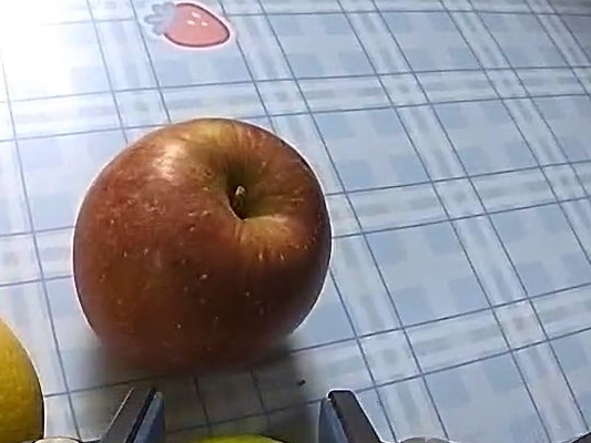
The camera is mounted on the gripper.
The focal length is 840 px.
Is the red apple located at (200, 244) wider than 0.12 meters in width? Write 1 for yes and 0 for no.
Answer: 0
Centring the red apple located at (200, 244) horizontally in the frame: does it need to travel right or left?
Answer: right
